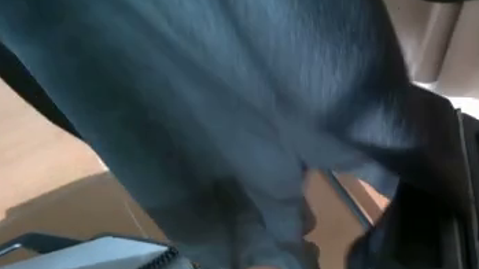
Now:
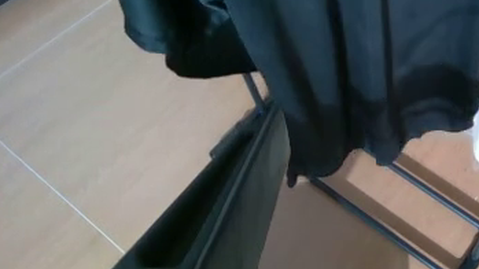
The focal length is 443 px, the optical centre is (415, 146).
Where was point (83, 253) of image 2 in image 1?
[55, 139]
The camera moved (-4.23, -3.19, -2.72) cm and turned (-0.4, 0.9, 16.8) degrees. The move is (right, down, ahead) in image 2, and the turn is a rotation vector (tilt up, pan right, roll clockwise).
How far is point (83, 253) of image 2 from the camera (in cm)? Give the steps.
Match in image 1: (55, 139)
Lens distortion: small
Corrected for the turn = (55, 139) rotated by (0.4, -0.9, -16.8) degrees = (57, 242)
Parallax in x = 57 - 83 = -26 px
Pixels from centre = 57 - 415 = -358 px
Depth = (focal length * move right - pixels from centre * move ahead) / parallax = (443 * (-4.23) - (-358) * (-2.72)) / (-26) = (-1873.89 - 973.76) / (-26) = -2847.65 / (-26) = 109.5 cm
